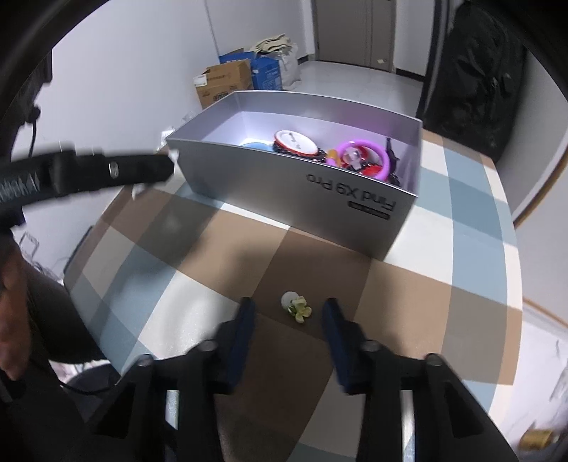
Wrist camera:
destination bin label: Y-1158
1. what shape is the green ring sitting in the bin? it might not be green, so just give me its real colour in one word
purple
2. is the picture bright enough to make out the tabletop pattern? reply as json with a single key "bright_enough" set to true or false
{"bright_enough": true}
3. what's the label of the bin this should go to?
it should go to the bin labelled Y-1158.
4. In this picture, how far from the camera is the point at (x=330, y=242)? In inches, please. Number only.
5.9
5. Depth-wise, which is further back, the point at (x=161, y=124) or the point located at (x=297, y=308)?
point at (x=161, y=124)
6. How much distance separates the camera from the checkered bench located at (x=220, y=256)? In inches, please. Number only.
6.0
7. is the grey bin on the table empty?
no, it has things in it
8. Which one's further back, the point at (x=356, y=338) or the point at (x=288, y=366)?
point at (x=288, y=366)
